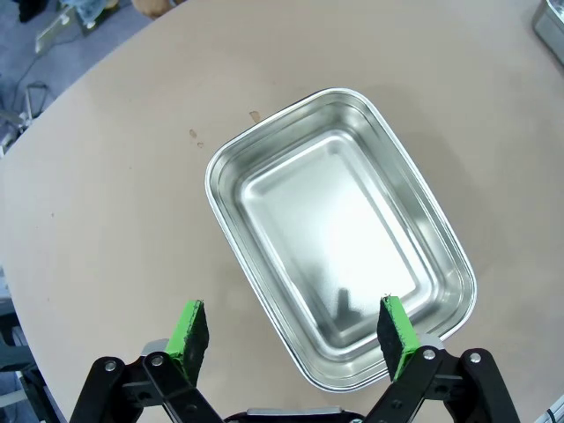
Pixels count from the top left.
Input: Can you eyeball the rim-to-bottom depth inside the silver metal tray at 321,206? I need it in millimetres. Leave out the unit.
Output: 51
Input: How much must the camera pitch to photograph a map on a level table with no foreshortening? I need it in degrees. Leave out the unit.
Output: 11
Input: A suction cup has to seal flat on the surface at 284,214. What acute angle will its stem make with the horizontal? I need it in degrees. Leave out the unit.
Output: 90
